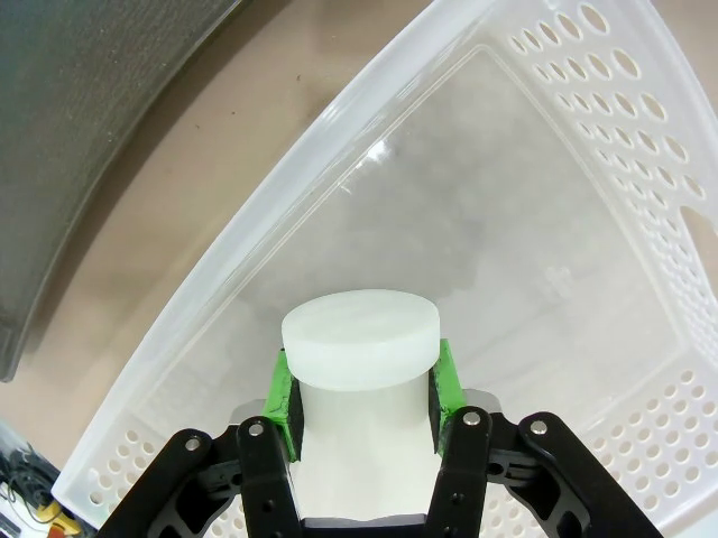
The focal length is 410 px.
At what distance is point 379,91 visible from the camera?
12.4cm

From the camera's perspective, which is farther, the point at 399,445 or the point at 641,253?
the point at 641,253

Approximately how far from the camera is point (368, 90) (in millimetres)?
124

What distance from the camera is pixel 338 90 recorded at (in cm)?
12.8

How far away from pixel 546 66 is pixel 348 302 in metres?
0.101

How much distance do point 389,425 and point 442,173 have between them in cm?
8.6

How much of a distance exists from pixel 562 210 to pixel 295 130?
102 mm

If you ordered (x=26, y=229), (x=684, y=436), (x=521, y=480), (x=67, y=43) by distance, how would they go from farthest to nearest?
1. (x=26, y=229)
2. (x=684, y=436)
3. (x=67, y=43)
4. (x=521, y=480)

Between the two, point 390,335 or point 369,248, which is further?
point 369,248

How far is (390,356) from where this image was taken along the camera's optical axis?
117 millimetres

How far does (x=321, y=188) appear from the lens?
14.3cm

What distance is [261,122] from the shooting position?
0.134 metres

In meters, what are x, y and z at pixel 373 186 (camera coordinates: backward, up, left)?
(-0.141, 0.032, -0.005)

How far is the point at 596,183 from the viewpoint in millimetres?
133

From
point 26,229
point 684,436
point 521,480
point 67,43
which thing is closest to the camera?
point 521,480

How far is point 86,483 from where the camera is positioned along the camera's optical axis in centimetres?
15.6

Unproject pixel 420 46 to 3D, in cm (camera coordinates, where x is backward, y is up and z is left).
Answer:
(-11.5, 7.4, -1.9)

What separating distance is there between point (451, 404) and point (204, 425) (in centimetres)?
15.4

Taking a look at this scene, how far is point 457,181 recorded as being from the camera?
0.453 feet

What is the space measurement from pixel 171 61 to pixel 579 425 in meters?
0.257

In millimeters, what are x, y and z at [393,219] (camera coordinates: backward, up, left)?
(-146, 21, -12)

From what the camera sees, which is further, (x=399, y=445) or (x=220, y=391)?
(x=220, y=391)

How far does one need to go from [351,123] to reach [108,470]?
20.6cm
